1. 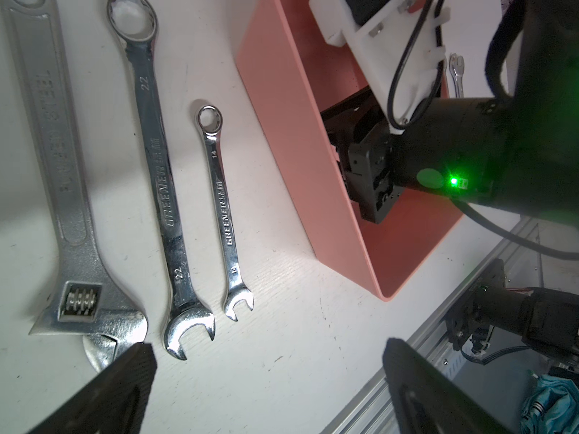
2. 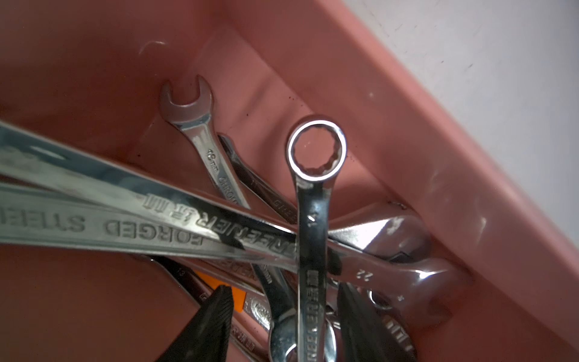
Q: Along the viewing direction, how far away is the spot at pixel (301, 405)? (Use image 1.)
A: 27 cm.
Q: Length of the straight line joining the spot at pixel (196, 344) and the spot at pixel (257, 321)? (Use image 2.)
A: 8 cm.
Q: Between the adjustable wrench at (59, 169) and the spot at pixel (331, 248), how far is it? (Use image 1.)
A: 21 cm.
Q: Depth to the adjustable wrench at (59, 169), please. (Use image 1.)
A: 15 cm.
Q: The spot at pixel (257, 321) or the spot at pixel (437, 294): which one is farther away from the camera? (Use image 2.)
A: The spot at pixel (257, 321).
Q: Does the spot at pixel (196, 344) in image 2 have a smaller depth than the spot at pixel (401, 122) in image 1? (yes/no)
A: Yes.
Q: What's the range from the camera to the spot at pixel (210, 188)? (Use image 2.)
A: 14 cm.
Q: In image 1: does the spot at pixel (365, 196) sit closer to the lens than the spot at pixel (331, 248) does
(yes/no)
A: Yes.
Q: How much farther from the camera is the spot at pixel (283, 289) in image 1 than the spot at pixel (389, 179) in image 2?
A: 14 cm.
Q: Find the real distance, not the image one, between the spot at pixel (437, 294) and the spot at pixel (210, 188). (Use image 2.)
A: 15 cm.
